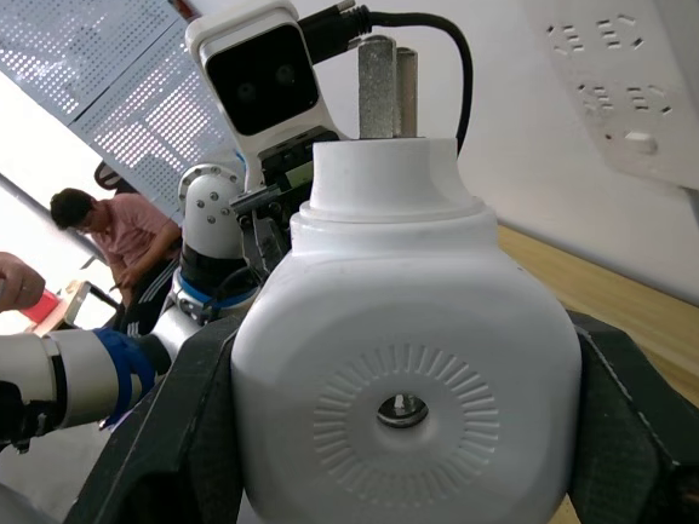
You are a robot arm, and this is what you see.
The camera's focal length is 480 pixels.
the heater at (402, 396) camera range: 8 cm
the point at (556, 237) camera range: 55 cm
the point at (290, 328) camera range: 7 cm
the point at (337, 293) camera range: 7 cm
the point at (322, 445) camera range: 8 cm
the point at (588, 21) camera range: 24 cm
the heater at (402, 396) to the point at (290, 328) dist: 2 cm
